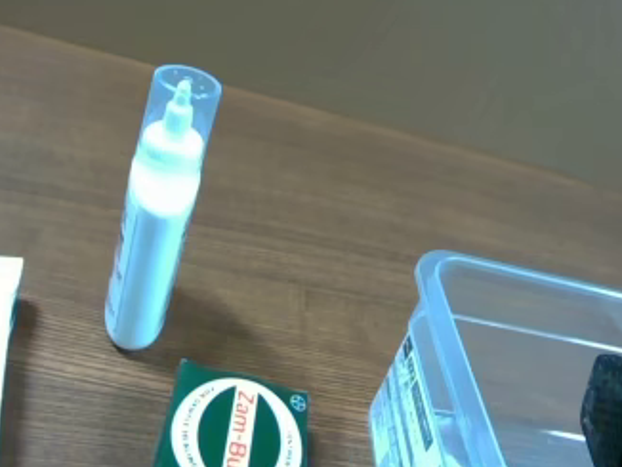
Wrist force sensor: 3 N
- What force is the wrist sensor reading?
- 3 N
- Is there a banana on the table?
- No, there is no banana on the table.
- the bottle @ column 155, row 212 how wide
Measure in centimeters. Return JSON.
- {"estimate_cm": 3.0}
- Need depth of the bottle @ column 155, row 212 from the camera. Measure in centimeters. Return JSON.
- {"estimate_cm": 26.2}
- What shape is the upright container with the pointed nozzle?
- A tall, slim cylinder
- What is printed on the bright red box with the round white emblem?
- The box with the round white emblem is dark green, not red, and the visible lettering on it starts with "Zam-Bu".
